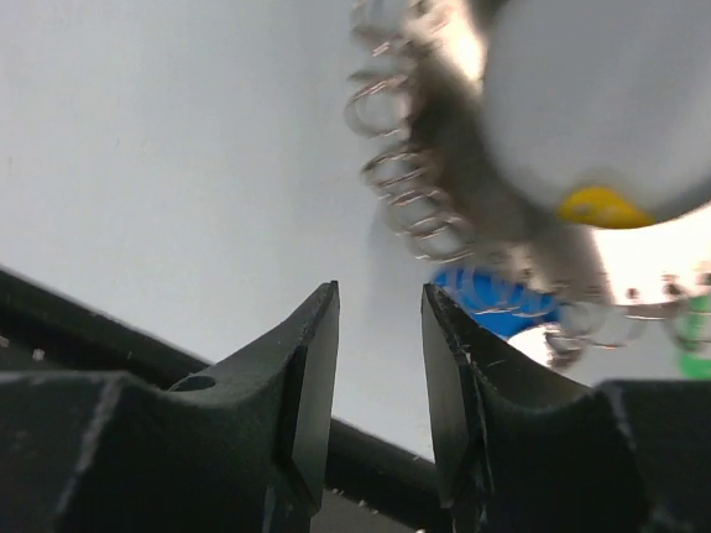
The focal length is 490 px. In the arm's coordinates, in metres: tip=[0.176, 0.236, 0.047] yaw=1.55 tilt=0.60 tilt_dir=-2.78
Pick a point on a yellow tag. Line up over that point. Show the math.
Yellow tag: at (596, 205)
Spot straight below the gripper: (404, 253)
Error right in the picture ≈ 0.065 m
Error up in the picture ≈ 0.023 m
Picture right, in the arm's axes = (cos(yaw), sin(yaw)) = (cos(1.55), sin(1.55)) = (0.021, 1.000)
Picture up, in the arm's axes = (-sin(yaw), cos(yaw)) = (-1.000, 0.021)
Move = error right × picture right + error up × picture up = 0.065 × (0.021, 1.000) + 0.023 × (-1.000, 0.021) = (-0.022, 0.065) m
Goal = tip + move = (0.176, 0.236) + (-0.022, 0.065) = (0.154, 0.301) m
Length of the move = √((-0.022)² + 0.065²) = 0.069 m
Already lined up (within 0.02 m)? 0.069 ≥ 0.02, so no
